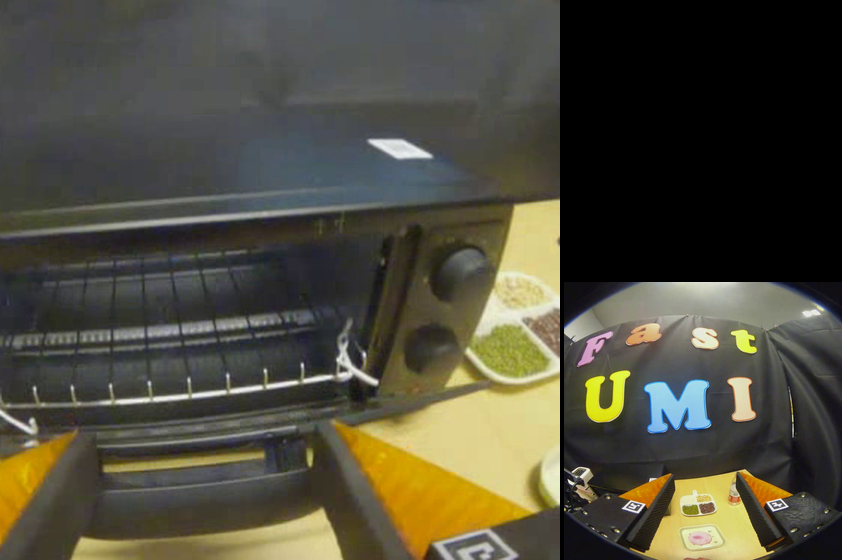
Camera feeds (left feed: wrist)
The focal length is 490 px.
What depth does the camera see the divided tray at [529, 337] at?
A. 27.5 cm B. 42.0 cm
B
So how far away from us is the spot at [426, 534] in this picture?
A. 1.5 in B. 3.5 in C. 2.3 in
B
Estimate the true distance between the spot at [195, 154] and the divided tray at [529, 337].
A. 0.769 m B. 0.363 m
B
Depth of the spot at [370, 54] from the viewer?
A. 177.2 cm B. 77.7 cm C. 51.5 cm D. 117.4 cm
C
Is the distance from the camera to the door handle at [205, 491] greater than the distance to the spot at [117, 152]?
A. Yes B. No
B
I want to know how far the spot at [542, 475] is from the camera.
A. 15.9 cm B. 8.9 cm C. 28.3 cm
C
